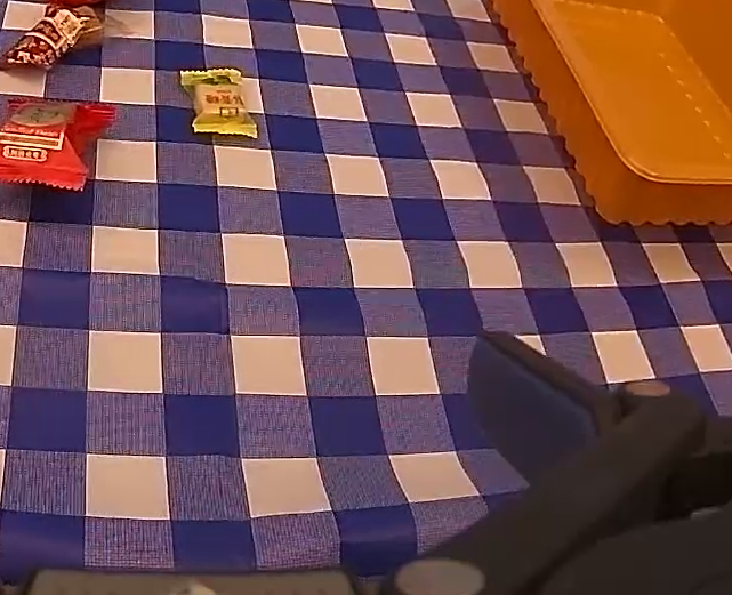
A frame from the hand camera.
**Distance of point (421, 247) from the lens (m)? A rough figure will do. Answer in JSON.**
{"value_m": 0.40}

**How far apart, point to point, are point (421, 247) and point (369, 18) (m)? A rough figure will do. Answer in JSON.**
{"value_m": 0.18}

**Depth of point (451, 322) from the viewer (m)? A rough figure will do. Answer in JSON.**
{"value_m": 0.37}

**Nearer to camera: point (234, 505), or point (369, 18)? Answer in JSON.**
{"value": "point (234, 505)"}

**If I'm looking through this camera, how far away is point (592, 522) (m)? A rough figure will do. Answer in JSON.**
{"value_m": 0.08}

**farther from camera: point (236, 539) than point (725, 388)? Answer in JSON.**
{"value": false}

